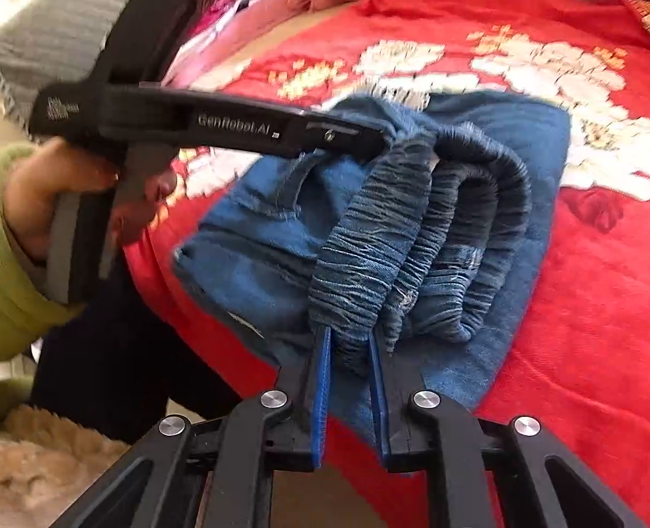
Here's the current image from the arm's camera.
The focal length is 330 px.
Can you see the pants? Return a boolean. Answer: true
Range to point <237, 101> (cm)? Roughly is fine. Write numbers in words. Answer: eleven centimetres
